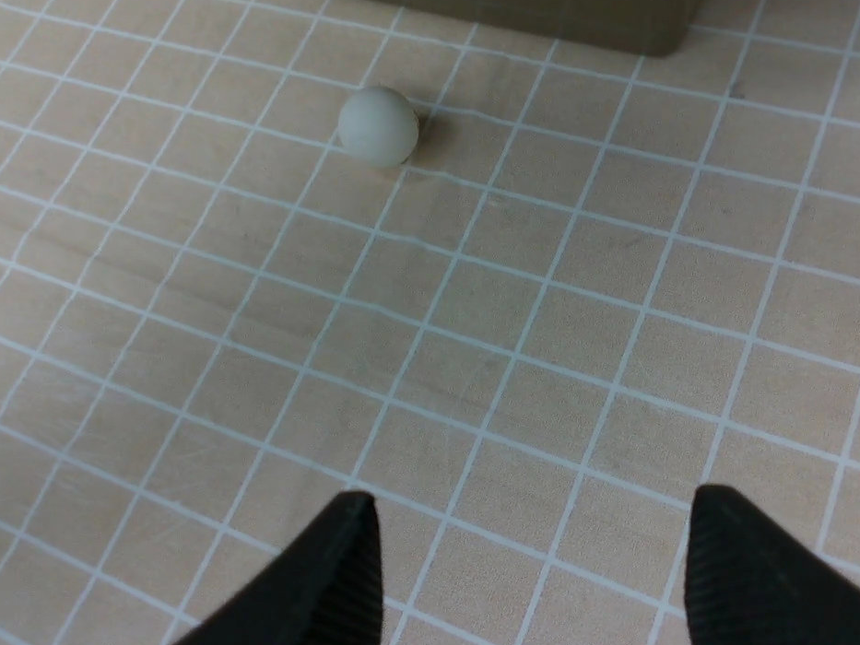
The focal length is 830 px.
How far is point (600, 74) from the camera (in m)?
0.43
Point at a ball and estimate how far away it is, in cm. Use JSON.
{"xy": [376, 121], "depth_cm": 40.1}
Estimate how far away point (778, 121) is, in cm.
39.6
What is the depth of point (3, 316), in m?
0.44
